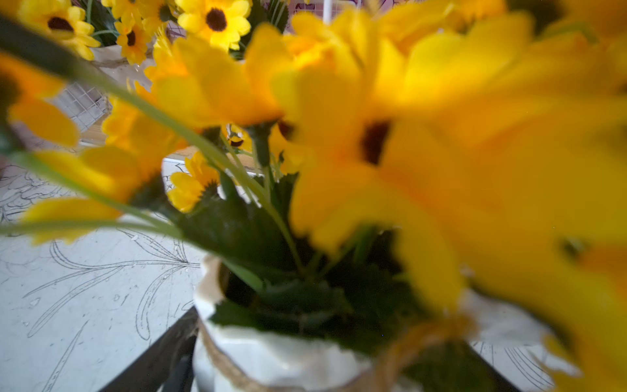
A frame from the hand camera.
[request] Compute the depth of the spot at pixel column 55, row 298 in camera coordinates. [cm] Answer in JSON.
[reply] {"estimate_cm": 17.1}
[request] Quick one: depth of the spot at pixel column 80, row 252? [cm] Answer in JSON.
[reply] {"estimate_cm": 19.1}
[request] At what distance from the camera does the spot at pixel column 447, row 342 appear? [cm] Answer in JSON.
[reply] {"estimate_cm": 6.5}
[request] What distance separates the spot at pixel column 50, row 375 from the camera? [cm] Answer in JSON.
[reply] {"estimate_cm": 14.4}
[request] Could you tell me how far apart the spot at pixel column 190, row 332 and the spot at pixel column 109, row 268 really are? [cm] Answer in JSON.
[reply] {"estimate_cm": 15.9}
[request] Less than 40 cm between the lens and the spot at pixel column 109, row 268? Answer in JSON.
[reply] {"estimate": true}
